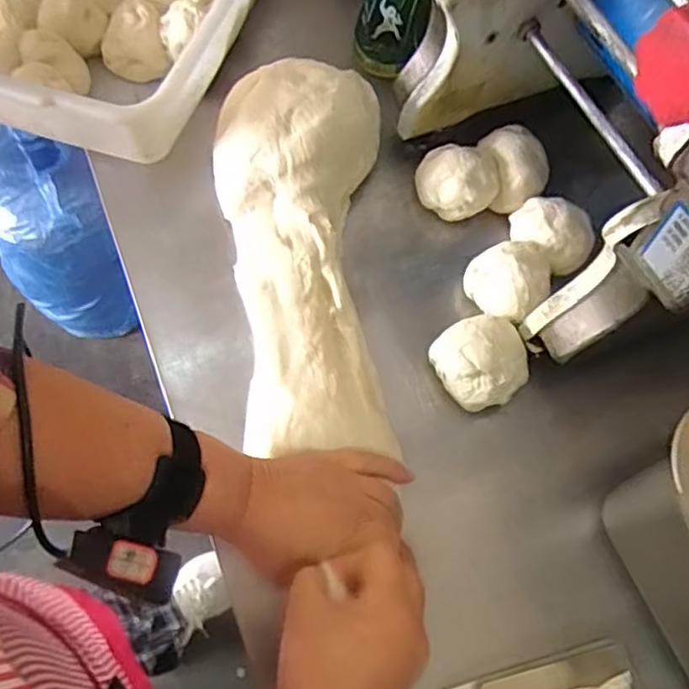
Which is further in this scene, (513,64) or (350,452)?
(513,64)

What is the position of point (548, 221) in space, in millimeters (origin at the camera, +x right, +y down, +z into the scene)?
(162, -100, 565)

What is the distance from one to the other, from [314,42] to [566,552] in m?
0.552

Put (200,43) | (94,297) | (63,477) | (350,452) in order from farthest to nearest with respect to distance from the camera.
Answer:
(94,297), (200,43), (350,452), (63,477)

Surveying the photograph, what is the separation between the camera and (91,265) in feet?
3.669

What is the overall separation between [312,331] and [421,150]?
0.748 ft

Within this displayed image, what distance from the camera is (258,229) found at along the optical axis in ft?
1.837

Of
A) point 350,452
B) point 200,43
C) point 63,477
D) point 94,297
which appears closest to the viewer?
point 63,477

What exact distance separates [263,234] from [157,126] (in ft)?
0.420

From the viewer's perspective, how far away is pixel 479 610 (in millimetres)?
504

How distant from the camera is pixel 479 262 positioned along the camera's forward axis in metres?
0.573

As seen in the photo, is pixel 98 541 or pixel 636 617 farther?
pixel 636 617

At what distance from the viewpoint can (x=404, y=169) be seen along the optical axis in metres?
0.630

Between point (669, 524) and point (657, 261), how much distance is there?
19.6cm

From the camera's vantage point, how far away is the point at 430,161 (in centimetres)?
59.9

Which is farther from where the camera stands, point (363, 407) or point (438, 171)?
point (438, 171)

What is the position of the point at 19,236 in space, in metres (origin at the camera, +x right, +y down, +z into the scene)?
(-0.528, -0.176, 1.036)

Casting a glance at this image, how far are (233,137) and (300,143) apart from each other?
64 mm

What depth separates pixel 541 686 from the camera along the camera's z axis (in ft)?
1.501

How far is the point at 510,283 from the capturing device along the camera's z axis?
0.549 metres

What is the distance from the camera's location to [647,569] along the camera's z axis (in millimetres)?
494

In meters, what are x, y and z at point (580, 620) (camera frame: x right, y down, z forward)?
(0.163, 0.194, 0.505)

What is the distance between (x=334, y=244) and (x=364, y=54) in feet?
0.761
